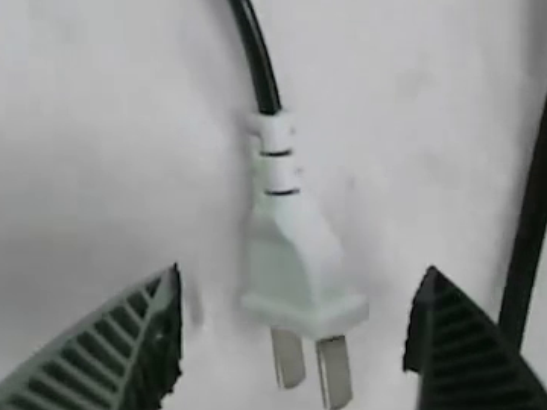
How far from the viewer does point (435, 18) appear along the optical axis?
0.120m

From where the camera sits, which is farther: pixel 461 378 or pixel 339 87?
pixel 339 87

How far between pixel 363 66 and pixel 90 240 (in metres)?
0.063

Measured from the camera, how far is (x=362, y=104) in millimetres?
126

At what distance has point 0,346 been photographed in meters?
0.146

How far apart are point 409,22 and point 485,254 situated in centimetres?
5.0

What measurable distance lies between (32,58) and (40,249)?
1.56 inches

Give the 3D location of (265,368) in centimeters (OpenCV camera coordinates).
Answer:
(-0.2, 3.5, 15.1)

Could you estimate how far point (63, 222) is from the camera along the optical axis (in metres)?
0.134

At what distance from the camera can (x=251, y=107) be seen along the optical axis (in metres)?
0.125

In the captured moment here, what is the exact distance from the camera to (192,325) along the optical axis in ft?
0.479

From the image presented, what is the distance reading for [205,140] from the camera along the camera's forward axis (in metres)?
0.128

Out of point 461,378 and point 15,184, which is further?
point 15,184

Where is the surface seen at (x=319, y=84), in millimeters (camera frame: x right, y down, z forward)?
(8, -22, 124)

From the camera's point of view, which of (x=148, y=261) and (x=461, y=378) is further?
(x=148, y=261)

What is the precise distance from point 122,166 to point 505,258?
0.078 metres

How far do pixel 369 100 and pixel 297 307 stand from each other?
0.043 m

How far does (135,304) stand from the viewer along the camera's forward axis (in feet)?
0.383

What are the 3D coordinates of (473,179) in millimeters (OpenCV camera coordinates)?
(38, -5, 133)

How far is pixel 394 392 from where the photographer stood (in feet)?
0.507

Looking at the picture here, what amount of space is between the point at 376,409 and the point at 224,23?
0.298 feet
